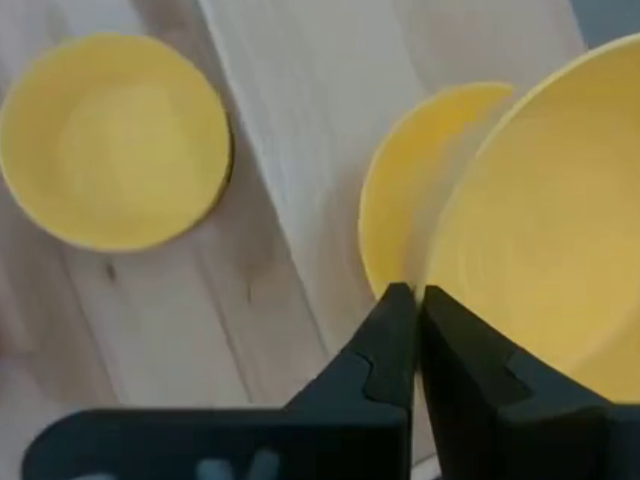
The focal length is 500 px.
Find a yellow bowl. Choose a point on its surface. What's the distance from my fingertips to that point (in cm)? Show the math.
Where the fingertips would meet: at (415, 300), depth: about 10.9 cm
Yellow bowl: at (114, 141), depth: about 30.9 cm
Forward = object depth - fingertip depth = 30.9 - 10.9 = 20.0 cm
Right of the fingertips: about -16.9 cm
Down from the fingertips: about -6.5 cm
Distance = sqrt(forward^2 + right^2 + down^2) = sqrt(20.0^2 + (-16.9)^2 + (-6.5)^2) = 27.0 cm
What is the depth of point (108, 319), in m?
0.329
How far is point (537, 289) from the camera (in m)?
0.152
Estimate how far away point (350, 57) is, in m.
0.239
